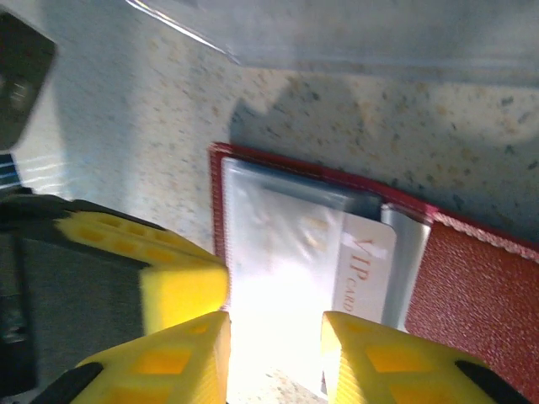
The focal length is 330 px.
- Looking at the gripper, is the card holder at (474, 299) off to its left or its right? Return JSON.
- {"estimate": "right"}
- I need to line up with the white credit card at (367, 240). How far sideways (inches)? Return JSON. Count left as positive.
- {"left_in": -1.2}
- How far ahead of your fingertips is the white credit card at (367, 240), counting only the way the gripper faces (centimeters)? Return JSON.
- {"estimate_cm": 2.2}
